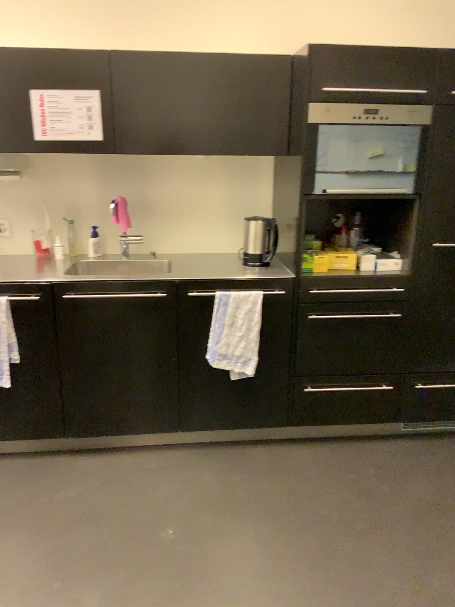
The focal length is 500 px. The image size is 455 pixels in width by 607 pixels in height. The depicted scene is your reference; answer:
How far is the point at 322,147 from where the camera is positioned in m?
2.21

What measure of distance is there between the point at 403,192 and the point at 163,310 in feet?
4.02

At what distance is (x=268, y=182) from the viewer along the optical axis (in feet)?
9.30

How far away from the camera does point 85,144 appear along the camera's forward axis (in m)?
2.33

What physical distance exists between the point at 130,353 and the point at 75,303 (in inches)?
13.5

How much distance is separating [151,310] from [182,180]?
33.6 inches

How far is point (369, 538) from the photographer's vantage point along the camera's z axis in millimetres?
1968

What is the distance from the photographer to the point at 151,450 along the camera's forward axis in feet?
8.28

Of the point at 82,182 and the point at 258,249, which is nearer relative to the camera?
the point at 258,249

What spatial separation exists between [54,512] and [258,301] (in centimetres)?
126

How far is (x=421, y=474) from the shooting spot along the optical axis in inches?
93.5

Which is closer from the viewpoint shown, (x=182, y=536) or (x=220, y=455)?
(x=182, y=536)

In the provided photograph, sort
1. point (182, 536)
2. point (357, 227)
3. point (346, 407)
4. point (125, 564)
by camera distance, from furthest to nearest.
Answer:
1. point (357, 227)
2. point (346, 407)
3. point (182, 536)
4. point (125, 564)

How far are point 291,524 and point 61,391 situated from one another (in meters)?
1.20

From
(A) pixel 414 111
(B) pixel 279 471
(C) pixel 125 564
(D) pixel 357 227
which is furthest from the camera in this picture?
(D) pixel 357 227

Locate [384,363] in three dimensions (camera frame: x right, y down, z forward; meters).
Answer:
(0.80, 0.33, 2.54)

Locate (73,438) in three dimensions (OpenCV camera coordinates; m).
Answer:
(-0.75, 0.69, 2.46)

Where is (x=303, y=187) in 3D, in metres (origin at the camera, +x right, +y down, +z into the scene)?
(0.34, -0.49, 2.25)

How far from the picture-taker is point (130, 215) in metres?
2.79

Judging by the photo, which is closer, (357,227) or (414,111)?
(414,111)

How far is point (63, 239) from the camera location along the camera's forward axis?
278 cm

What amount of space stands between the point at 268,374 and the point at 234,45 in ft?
5.54

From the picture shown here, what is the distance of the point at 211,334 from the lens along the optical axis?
7.72ft
